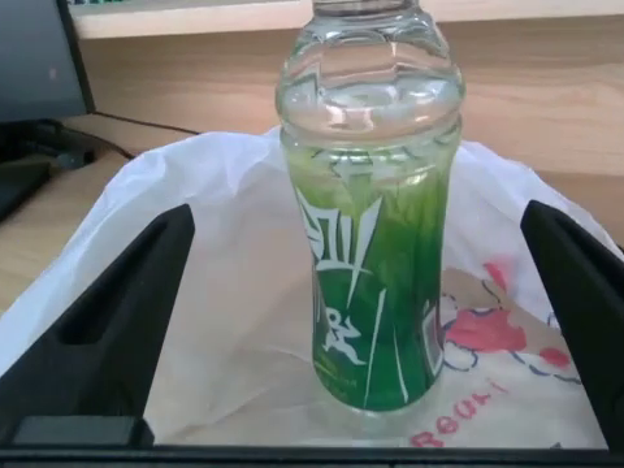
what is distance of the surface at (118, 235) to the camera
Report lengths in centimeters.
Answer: 17
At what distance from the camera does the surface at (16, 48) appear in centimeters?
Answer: 37
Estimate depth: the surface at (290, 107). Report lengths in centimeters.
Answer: 13
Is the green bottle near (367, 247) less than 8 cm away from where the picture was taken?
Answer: No
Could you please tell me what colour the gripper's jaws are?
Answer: Black
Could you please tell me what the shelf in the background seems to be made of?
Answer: The shelf seems to be made of light-coloured wood.
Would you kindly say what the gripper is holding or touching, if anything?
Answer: Nothing, as far as can be seen
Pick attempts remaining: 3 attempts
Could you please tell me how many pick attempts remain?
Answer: There are 3 pick attempts remaining.
